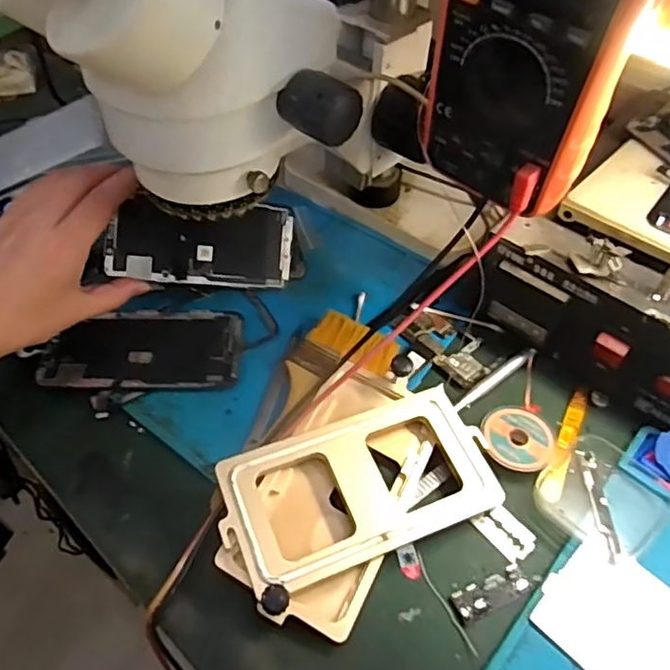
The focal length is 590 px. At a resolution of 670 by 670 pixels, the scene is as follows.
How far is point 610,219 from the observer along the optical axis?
376mm

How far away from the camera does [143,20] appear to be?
0.219 metres

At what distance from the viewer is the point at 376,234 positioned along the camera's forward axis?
509 millimetres

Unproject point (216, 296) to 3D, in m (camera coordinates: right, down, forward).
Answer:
(-0.094, -0.031, 0.459)

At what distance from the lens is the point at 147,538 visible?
344 mm

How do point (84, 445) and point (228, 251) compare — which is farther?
point (228, 251)

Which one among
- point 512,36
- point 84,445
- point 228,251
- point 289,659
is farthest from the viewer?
point 228,251

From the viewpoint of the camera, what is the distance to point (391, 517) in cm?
34.2

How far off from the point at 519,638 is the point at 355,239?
0.314 metres

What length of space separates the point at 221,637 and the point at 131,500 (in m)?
0.097

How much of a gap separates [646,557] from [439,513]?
0.113 metres

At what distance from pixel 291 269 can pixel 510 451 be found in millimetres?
216

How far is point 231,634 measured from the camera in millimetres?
314

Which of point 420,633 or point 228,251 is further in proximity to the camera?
point 228,251

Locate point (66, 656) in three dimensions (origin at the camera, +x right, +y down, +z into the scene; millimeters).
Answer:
(-437, 518, 971)

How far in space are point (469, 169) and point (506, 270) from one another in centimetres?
8.9

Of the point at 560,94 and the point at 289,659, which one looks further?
the point at 289,659

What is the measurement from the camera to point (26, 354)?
1.368 ft

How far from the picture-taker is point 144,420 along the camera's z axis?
1.286ft

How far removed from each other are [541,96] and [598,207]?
132mm

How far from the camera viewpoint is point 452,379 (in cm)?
41.8

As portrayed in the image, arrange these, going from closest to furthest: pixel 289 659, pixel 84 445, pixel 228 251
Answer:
pixel 289 659
pixel 84 445
pixel 228 251

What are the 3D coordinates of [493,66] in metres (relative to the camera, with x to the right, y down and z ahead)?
(0.076, -0.130, 0.283)
